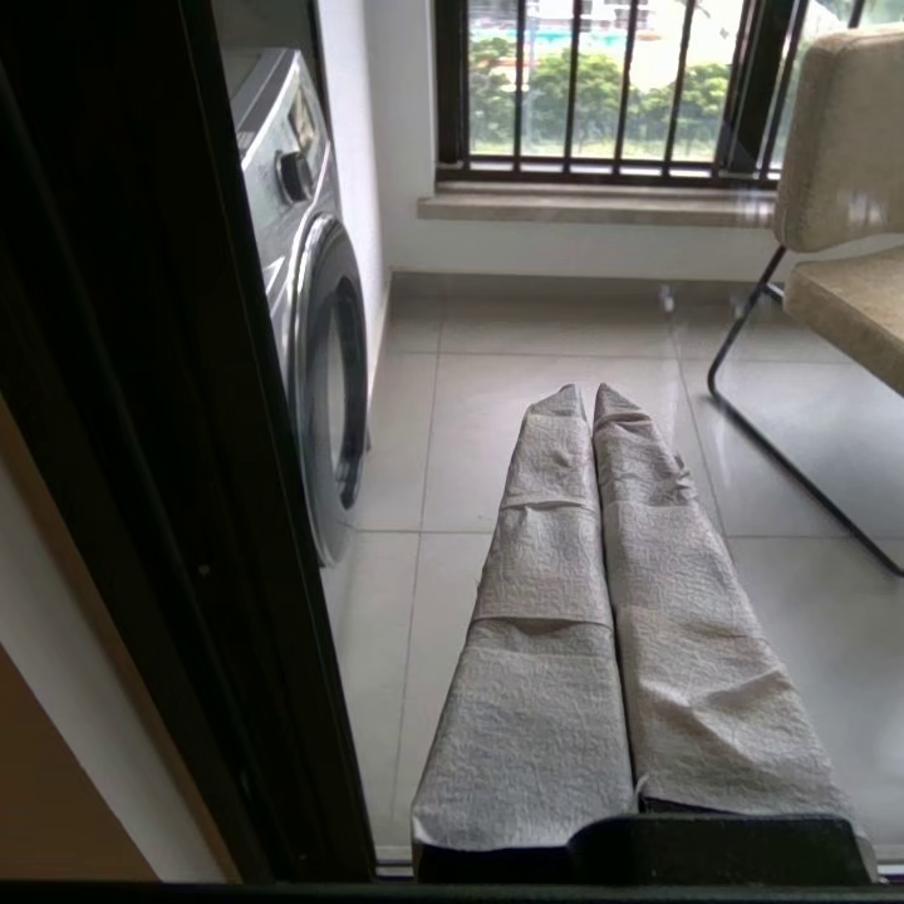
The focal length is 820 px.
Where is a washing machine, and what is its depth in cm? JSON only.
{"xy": [285, 148], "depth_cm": 93.2}
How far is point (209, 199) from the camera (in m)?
0.388
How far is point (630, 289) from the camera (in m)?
2.104
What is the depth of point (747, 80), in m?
1.872
